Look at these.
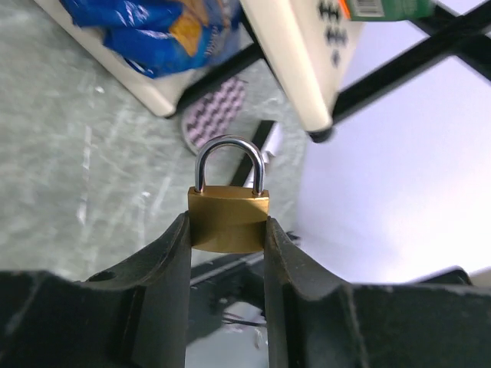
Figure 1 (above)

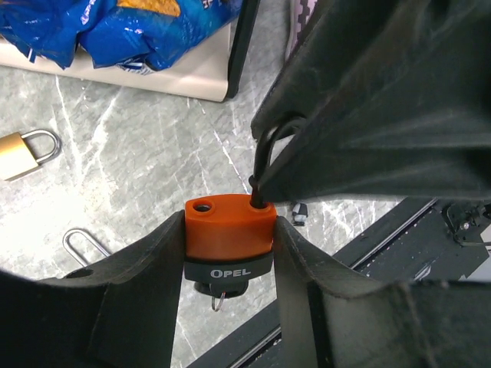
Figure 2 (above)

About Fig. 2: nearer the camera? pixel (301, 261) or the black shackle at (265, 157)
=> Pixel (301, 261)
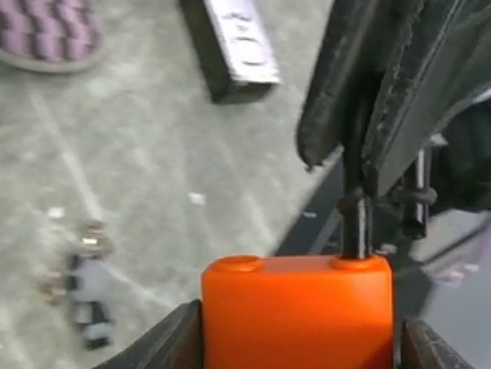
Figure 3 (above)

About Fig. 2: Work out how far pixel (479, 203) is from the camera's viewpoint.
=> 0.471 metres
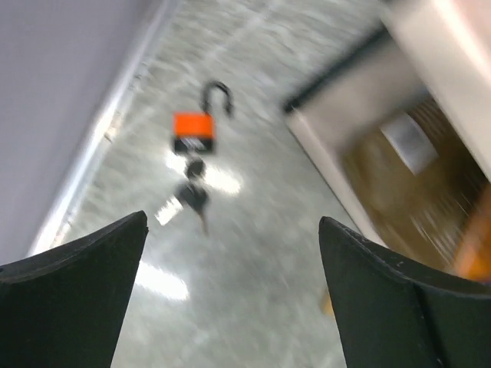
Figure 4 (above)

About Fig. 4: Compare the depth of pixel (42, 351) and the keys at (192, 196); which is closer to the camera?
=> Pixel (42, 351)
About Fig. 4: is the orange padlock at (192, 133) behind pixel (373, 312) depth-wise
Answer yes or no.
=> Yes
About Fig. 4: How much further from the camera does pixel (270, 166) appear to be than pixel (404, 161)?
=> 0.048 metres
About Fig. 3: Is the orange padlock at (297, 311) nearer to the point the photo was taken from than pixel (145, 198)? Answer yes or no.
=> Yes
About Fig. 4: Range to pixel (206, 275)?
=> 0.340 metres
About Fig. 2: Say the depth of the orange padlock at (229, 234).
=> 0.133 metres
